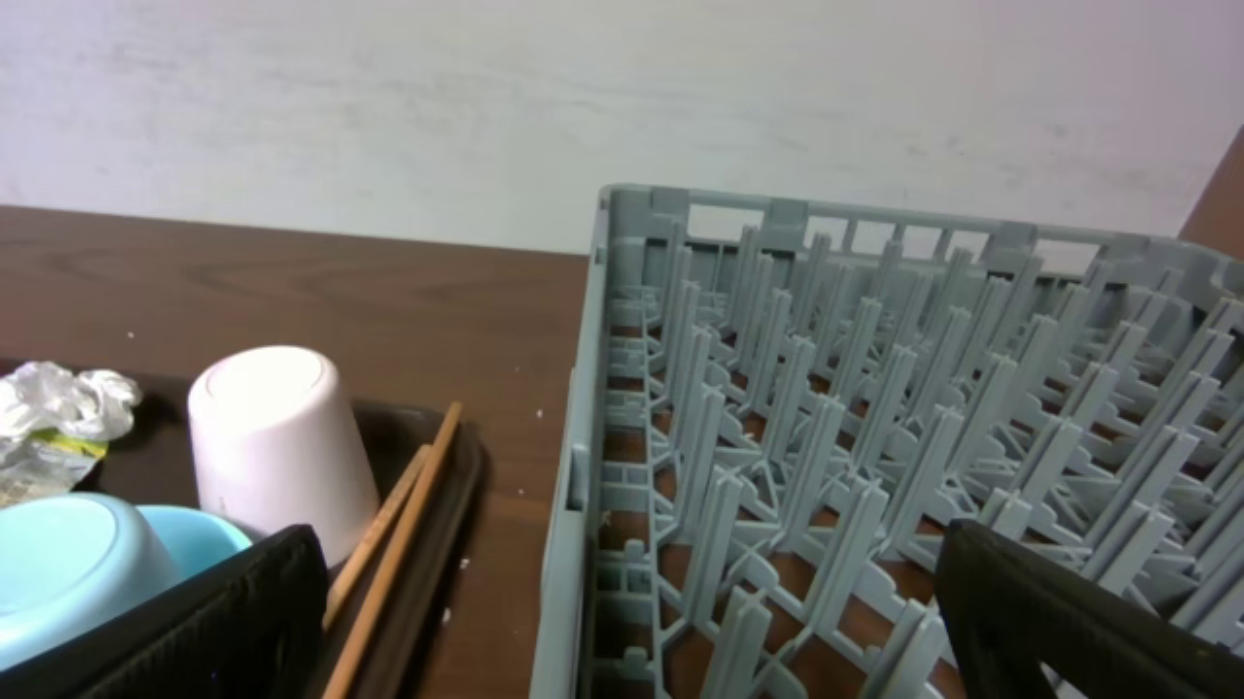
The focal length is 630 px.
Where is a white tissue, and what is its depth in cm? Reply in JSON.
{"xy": [80, 404], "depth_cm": 30.8}
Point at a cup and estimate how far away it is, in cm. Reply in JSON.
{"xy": [282, 474], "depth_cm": 25.2}
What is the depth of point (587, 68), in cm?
53.5
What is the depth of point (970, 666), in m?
0.087
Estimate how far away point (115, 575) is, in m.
0.174
